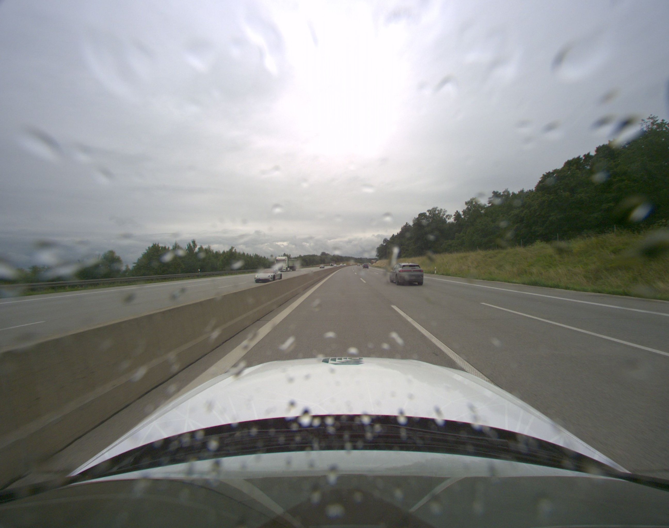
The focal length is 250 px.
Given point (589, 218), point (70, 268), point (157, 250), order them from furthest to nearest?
point (70, 268) → point (157, 250) → point (589, 218)

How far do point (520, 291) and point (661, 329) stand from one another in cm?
782

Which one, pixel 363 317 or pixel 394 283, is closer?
pixel 363 317

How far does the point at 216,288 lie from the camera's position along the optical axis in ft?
64.4

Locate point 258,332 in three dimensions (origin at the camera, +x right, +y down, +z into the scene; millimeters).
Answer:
(-1797, 1549, 5566)

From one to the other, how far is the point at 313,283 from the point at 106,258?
6869 cm

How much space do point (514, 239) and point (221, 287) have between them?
3929 cm

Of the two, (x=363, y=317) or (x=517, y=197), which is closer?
(x=363, y=317)

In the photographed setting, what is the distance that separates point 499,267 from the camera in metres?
27.9

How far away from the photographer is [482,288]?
14725mm

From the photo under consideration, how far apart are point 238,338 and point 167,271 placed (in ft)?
135

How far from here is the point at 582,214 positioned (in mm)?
29606

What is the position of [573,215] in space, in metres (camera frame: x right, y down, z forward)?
(27.91, -5.51, 29.76)

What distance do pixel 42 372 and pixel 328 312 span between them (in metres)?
6.17

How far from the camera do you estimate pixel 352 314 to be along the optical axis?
295 inches

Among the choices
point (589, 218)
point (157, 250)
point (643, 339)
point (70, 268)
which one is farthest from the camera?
point (70, 268)

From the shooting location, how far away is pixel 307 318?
23.0 ft

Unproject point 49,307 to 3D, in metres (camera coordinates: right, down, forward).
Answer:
(-13.24, 2.04, 11.43)

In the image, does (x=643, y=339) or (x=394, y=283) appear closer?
(x=643, y=339)

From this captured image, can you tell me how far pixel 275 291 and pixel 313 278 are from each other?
37.0ft

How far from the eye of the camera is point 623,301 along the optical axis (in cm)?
941

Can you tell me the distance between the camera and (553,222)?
104 feet

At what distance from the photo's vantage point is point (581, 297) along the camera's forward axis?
1071 cm
